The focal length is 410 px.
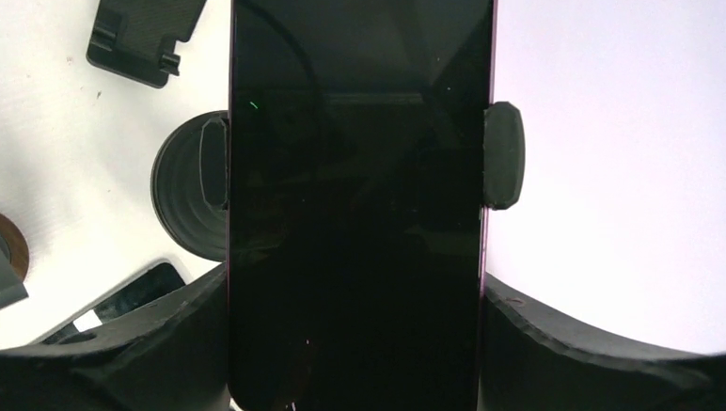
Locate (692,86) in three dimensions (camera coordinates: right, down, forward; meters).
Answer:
(0.379, -0.137, 0.476)

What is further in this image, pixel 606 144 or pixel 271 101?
pixel 606 144

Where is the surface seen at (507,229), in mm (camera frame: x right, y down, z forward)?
(223, 37, 635)

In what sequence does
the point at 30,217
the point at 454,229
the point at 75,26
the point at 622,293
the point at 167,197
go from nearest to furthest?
the point at 454,229
the point at 167,197
the point at 30,217
the point at 75,26
the point at 622,293

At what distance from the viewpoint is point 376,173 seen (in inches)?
3.90

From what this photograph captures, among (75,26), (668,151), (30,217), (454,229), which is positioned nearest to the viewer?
(454,229)

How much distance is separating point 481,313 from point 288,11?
89 millimetres

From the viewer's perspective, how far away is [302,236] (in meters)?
0.102

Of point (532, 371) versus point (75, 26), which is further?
point (75, 26)

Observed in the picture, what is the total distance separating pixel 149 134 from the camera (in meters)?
0.391

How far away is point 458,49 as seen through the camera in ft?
0.316

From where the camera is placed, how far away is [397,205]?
0.324 feet

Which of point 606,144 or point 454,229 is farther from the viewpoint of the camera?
point 606,144

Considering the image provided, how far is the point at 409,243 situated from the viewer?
0.099m

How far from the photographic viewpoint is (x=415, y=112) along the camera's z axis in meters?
0.097

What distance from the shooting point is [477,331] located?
0.323 ft

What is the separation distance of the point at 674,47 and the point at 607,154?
13.5cm

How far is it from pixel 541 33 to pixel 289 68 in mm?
523

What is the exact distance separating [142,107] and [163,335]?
0.377 m

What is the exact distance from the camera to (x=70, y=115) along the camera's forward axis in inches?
13.77

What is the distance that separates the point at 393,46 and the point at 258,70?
0.034 metres

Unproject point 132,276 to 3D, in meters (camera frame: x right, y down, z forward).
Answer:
(-0.217, 0.067, 0.372)

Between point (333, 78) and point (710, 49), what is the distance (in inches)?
21.98
